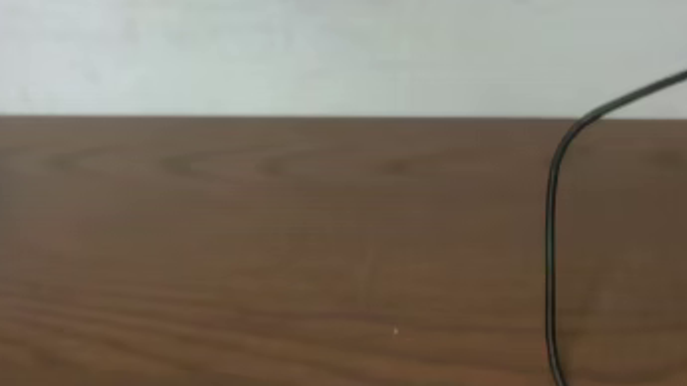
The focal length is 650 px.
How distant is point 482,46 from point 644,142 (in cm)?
16.9

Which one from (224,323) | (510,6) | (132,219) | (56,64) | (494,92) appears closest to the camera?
(224,323)

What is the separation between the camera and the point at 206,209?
0.521 metres

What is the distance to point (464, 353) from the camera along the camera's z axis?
13.12 inches

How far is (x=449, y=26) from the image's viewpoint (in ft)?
1.913

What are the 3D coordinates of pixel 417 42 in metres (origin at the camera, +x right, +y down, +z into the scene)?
(0.070, -0.138, 0.598)

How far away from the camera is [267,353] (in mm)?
362

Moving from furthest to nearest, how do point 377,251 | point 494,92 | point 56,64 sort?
1. point 56,64
2. point 494,92
3. point 377,251

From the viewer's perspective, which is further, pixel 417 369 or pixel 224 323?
pixel 224 323

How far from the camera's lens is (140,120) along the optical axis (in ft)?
2.366

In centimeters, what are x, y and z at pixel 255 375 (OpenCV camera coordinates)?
(-4.5, 9.7, 34.9)

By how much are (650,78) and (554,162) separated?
14.9 cm

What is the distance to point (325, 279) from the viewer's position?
1.357 feet

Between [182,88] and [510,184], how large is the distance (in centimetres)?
36.3

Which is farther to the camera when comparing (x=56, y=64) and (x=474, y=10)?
(x=56, y=64)

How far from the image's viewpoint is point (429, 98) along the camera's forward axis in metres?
0.620

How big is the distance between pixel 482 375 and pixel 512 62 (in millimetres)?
350

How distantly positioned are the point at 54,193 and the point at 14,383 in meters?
0.242

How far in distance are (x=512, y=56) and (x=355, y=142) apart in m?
0.164

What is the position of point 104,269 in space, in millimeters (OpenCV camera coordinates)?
(-160, 53, 467)

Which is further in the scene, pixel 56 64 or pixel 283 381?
pixel 56 64

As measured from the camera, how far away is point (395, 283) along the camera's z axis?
1.302 feet

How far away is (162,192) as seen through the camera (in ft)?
1.841
